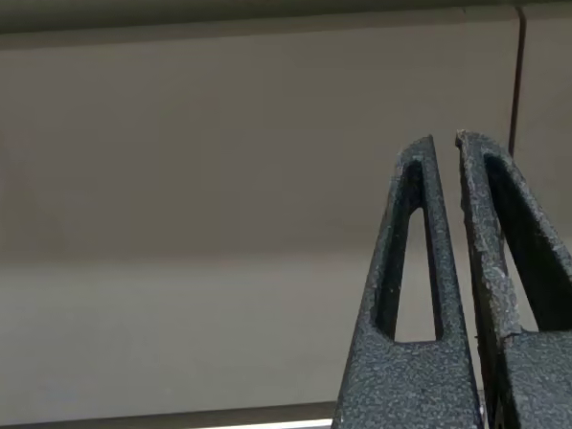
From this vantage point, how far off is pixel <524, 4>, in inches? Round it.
10 in
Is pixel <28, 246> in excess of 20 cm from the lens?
Yes
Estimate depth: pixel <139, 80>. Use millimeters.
300 mm
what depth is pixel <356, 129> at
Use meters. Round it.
0.31 m
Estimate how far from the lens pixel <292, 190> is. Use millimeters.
340 mm
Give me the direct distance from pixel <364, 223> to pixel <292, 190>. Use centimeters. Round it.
5 cm
